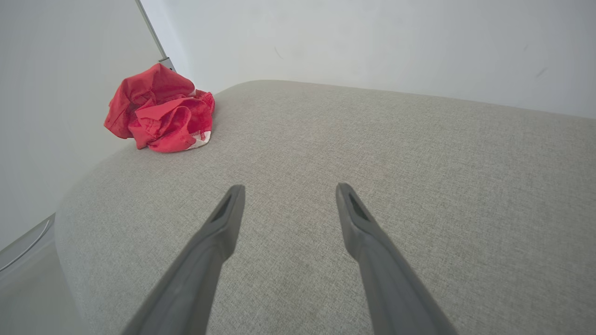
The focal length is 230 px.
the red garment at (160, 112) depth from viewpoint (m): 0.317
the red garment at (160, 112) physical width (m): 0.151
